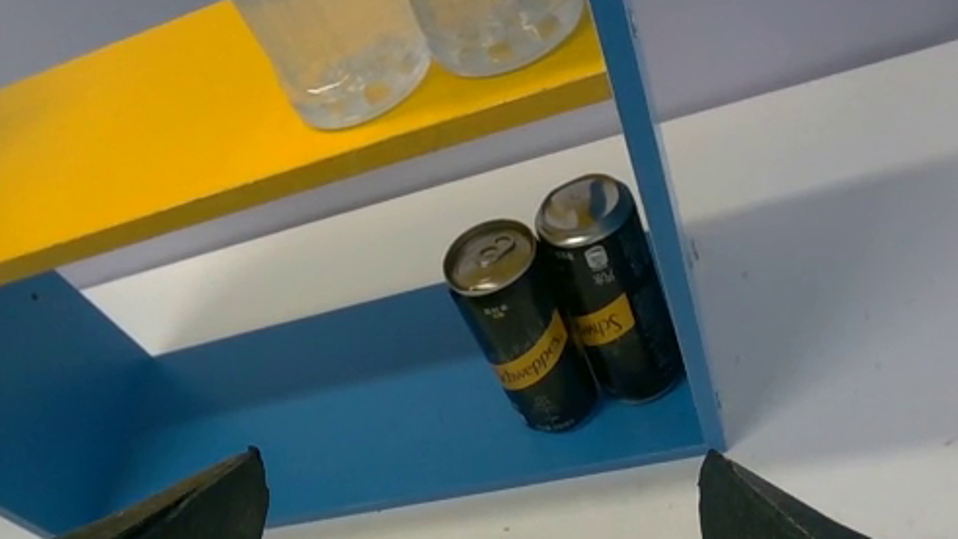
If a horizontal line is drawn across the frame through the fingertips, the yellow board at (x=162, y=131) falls above it.
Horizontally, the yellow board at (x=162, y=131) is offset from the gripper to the left.
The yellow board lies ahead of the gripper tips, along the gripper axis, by 9.9 inches.
